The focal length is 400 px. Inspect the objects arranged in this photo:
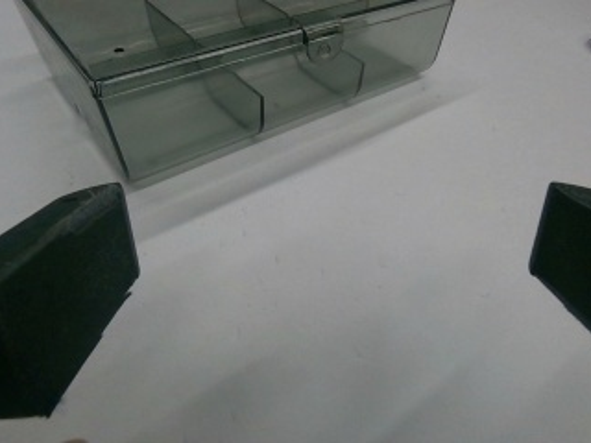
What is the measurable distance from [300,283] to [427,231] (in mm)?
56

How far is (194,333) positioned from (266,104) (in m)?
0.100

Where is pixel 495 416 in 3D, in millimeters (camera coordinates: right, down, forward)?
(57, 55, 110)

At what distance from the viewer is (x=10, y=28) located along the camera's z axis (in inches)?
10.18

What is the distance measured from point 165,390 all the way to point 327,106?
14.5cm

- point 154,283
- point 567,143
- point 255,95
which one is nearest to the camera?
point 154,283

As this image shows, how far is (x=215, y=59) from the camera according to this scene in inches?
5.72

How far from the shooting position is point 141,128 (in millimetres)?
146

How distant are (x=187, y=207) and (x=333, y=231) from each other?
0.191 ft

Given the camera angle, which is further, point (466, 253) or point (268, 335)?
point (466, 253)

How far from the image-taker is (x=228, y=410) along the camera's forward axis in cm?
10.9

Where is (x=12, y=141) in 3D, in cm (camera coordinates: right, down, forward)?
(-12.7, -3.6, 18.4)

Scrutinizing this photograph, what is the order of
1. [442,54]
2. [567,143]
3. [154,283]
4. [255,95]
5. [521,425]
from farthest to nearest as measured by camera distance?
[442,54] > [567,143] > [255,95] > [154,283] > [521,425]

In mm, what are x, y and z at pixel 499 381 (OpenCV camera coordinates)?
(61, 48, 117)

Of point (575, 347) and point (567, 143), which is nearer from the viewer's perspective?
point (575, 347)

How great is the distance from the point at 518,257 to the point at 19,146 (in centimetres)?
21.5

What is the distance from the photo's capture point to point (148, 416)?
0.107m

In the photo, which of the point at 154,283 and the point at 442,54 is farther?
the point at 442,54

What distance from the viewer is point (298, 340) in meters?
0.124

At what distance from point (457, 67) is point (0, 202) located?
25.2cm

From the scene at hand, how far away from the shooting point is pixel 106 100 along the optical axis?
0.434 feet

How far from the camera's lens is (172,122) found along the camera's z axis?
152 mm

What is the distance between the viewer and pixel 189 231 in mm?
152
